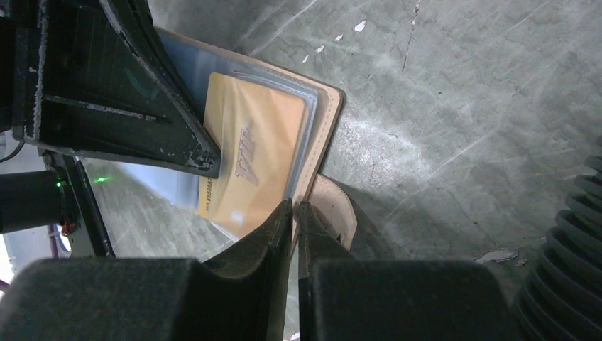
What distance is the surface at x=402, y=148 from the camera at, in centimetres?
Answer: 12.1 cm.
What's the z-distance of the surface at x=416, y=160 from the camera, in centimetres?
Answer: 11.9 cm.
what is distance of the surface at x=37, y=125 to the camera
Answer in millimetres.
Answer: 128 mm.
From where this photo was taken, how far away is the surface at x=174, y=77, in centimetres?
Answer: 15.0 cm.
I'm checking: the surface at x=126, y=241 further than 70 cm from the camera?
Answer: Nope.
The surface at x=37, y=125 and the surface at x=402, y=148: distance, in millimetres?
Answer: 151 mm.
